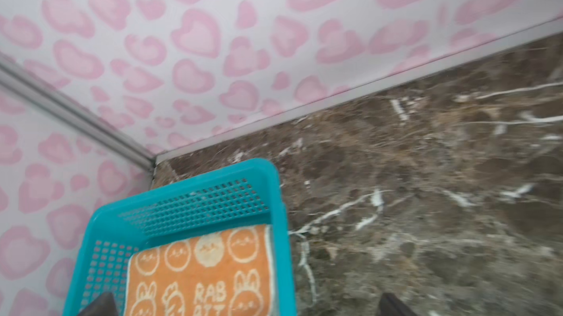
Which lateral direction should the end effector move to get clear of the teal basket located at (194, 182)? -> right
Estimate from the photo: is the folded orange rabbit towel located at (198, 289) within 46 cm of the gripper's fingertips in a straight line? -> yes
For moving the folded orange rabbit towel located at (198, 289) to the teal basket located at (194, 182), state the direction in the image: up or down. -> up
Suppose the gripper extends 60 cm forward. Do the fingertips end up short of the point level with the teal basket located at (194, 182)? -> no
